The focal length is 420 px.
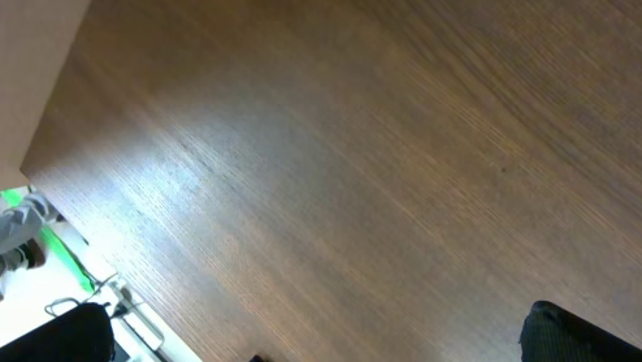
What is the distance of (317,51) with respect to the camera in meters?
0.347

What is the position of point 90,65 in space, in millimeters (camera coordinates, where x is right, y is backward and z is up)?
(-242, -438, 121)

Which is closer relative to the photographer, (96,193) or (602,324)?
(602,324)

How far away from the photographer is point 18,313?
1.920 m

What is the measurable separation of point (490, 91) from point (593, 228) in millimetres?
123

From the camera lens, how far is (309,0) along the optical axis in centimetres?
34.1

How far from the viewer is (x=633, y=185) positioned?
0.942 feet

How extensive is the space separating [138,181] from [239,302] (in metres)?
0.166

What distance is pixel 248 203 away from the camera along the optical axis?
401 mm

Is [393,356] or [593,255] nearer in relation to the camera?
[593,255]

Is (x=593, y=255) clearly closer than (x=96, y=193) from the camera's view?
Yes

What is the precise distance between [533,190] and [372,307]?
6.59 inches

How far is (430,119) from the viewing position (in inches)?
12.85

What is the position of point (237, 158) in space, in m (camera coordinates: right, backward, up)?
(-0.078, -0.396, 0.021)

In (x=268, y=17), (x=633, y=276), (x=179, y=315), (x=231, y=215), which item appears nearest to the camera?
(x=633, y=276)

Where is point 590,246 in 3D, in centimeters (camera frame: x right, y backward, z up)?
(19.6, -30.4, -4.8)

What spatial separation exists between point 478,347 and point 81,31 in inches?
19.13

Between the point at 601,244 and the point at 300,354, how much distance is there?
279 millimetres

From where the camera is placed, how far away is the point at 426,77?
12.63 inches

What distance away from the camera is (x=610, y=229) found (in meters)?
0.298

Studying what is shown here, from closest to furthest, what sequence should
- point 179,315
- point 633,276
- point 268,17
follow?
point 633,276, point 268,17, point 179,315

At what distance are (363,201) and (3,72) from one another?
368 mm

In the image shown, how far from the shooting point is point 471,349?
0.352m
